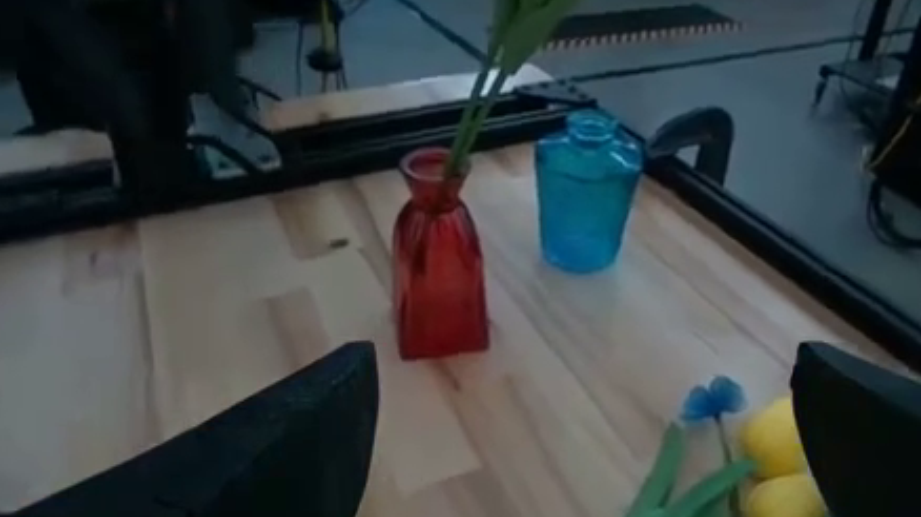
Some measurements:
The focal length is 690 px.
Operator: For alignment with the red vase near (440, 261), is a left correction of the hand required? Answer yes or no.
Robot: yes
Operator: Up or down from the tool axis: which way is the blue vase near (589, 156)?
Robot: down
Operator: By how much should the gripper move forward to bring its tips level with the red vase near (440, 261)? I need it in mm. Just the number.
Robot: 241
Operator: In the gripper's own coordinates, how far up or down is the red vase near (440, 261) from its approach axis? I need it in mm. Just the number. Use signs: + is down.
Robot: 76
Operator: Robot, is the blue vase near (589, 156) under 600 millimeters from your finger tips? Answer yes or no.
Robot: yes
